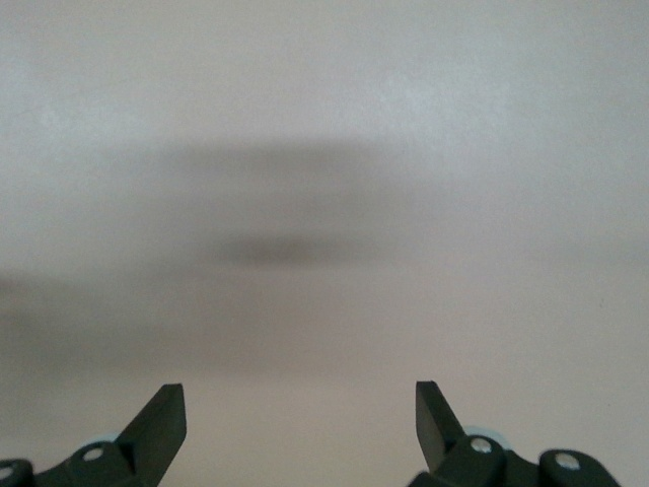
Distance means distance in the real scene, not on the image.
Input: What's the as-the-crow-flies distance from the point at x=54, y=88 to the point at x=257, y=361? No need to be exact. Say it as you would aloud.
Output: Thirty-nine centimetres.
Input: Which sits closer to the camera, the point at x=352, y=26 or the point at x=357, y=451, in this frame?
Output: The point at x=352, y=26.
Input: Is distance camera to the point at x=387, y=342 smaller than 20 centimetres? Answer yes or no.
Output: No.
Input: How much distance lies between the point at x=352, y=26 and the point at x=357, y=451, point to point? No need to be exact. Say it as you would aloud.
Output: Fifty-one centimetres.
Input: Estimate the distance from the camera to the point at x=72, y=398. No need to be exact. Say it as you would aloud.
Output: Fifty-three centimetres.
